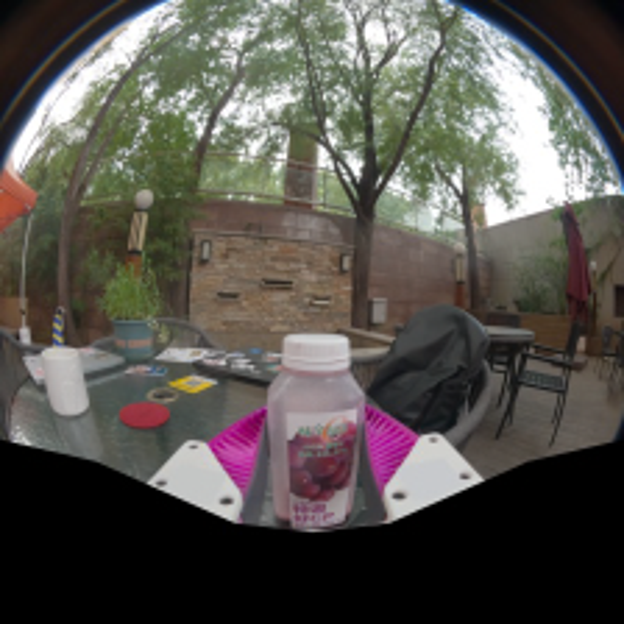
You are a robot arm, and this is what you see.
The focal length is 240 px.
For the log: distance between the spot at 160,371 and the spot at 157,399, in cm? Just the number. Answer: 17.4
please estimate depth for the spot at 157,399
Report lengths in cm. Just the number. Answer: 34.9
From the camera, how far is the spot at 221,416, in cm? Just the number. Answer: 33.8
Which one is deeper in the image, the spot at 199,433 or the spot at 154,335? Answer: spot at 154,335
